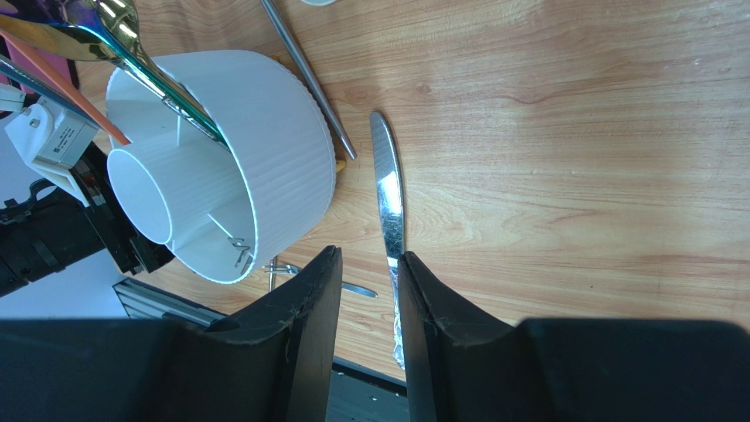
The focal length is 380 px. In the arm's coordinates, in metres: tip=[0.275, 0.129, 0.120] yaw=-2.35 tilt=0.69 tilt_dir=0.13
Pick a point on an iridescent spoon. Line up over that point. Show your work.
Iridescent spoon: pixel (84, 30)
Spot straight below the gripper: (468, 168)
Gap right in the image ≈ -0.127 m
Gap up in the image ≈ 0.080 m
Image right, in the arm's axes = (cos(yaw), sin(yaw)) = (cos(-2.35), sin(-2.35)) = (-0.703, -0.711)
Image up, in the arm's axes = (-sin(yaw), cos(yaw)) = (0.711, -0.703)
Move = gap right × image right + gap up × image up = -0.127 × (-0.703, -0.711) + 0.080 × (0.711, -0.703) = (0.146, 0.034) m
Goal = tip + move = (0.275, 0.129) + (0.146, 0.034) = (0.421, 0.163) m
Length of the move = √(0.146² + 0.034²) = 0.150 m
Already lined up (within 0.02 m)? 0.150 ≥ 0.02, so no
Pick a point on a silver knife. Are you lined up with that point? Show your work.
Silver knife: pixel (389, 185)
Spot straight below the gripper: (468, 168)
Gap right in the image ≈ -0.055 m
Gap up in the image ≈ -0.023 m
Image right, in the arm's axes = (cos(yaw), sin(yaw)) = (cos(-2.35), sin(-2.35)) = (-0.703, -0.711)
Image up, in the arm's axes = (-sin(yaw), cos(yaw)) = (0.711, -0.703)
Move = gap right × image right + gap up × image up = -0.055 × (-0.703, -0.711) + (-0.023) × (0.711, -0.703) = (0.022, 0.055) m
Goal = tip + move = (0.275, 0.129) + (0.022, 0.055) = (0.297, 0.184) m
Length of the move = √(0.022² + 0.055²) = 0.059 m
Lined up (within 0.02 m)? 0.059 ≥ 0.02, so no
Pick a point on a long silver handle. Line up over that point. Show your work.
Long silver handle: pixel (295, 51)
Spot straight below the gripper: (468, 168)
Gap right in the image ≈ -0.127 m
Gap up in the image ≈ 0.062 m
Image right, in the arm's axes = (cos(yaw), sin(yaw)) = (cos(-2.35), sin(-2.35)) = (-0.703, -0.711)
Image up, in the arm's axes = (-sin(yaw), cos(yaw)) = (0.711, -0.703)
Move = gap right × image right + gap up × image up = -0.127 × (-0.703, -0.711) + 0.062 × (0.711, -0.703) = (0.133, 0.047) m
Goal = tip + move = (0.275, 0.129) + (0.133, 0.047) = (0.408, 0.176) m
Length of the move = √(0.133² + 0.047²) = 0.141 m
Already lined up (within 0.02 m)? 0.141 ≥ 0.02, so no
